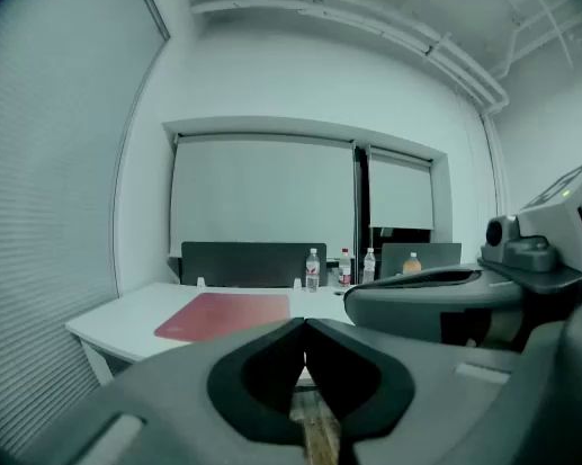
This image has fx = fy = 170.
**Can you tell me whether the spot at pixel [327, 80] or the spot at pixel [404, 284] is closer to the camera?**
Measured from the camera, the closer of the spot at pixel [327, 80] and the spot at pixel [404, 284] is the spot at pixel [404, 284].

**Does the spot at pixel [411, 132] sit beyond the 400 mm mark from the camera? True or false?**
true

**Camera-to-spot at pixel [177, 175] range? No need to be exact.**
Seen from the camera, the spot at pixel [177, 175] lies at a depth of 1037 mm.

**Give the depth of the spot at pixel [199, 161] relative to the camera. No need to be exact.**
The spot at pixel [199, 161] lies at roughly 1048 mm from the camera.

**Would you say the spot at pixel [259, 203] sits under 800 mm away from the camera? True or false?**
false

